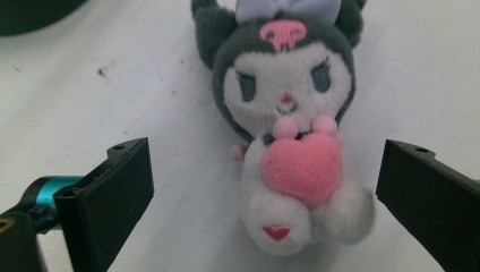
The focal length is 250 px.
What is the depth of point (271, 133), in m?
0.10
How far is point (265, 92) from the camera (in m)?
0.10
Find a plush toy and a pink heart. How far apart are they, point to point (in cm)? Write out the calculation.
Plush toy: at (275, 47), depth ≈ 9.6 cm
Pink heart: at (302, 163), depth ≈ 8.4 cm
Difference across the image ≈ 4.5 cm
Depth difference = 9.6 − 8.4 = 1.2 cm
Total distance = √(difference across the image² + depth difference²) = √(4.5² + 1.2²) = 4.7 cm
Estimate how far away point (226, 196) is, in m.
0.14
